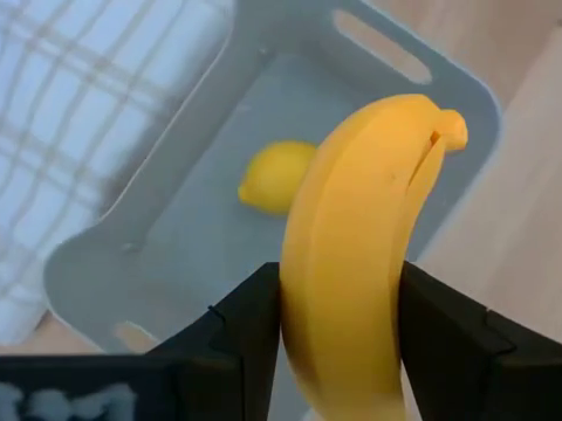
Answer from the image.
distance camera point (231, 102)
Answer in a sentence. Looking through the camera, point (231, 102) is about 236 mm away.
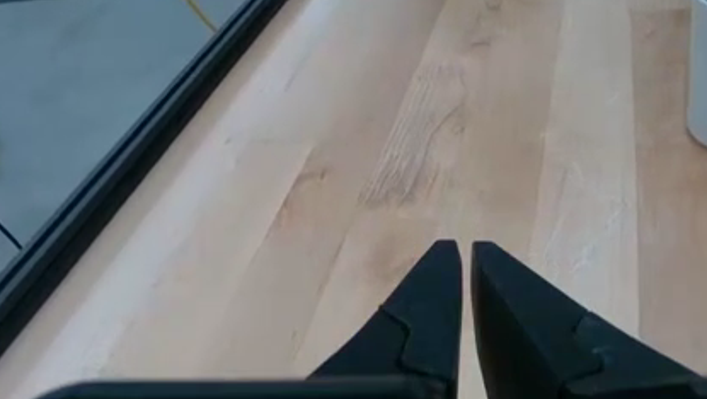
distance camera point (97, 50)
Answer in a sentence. Looking through the camera, point (97, 50) is about 2588 mm away.
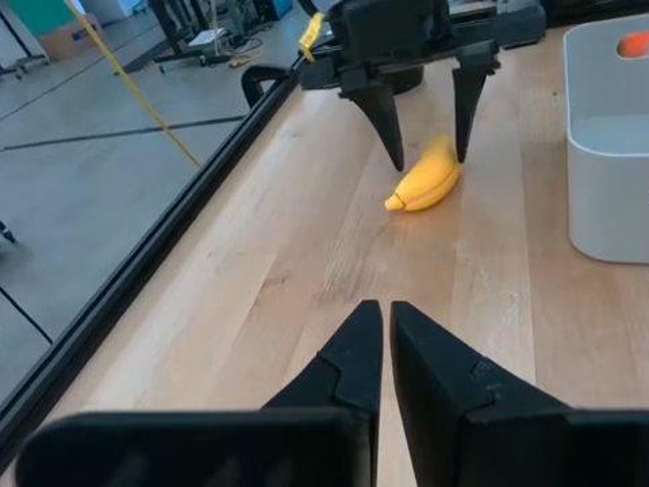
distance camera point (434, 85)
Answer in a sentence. Looking through the camera, point (434, 85) is about 516 mm away.
